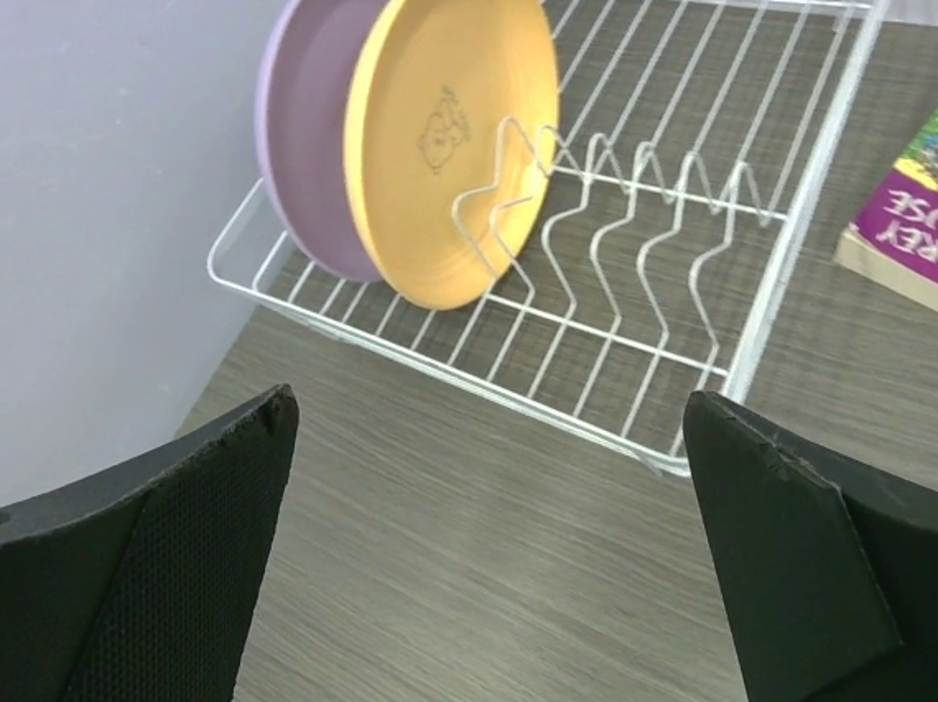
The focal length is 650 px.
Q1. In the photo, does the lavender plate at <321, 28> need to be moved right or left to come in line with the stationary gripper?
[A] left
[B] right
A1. B

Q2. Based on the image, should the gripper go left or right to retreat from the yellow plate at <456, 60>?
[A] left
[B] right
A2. B

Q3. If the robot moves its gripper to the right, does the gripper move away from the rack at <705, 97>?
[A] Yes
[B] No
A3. B

